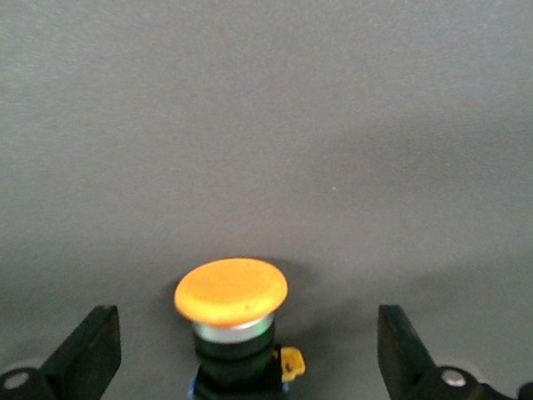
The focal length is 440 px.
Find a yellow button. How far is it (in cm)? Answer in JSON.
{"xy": [228, 292], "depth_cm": 15.8}
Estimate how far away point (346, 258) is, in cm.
17.8
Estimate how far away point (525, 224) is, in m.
0.177
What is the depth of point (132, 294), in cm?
17.9
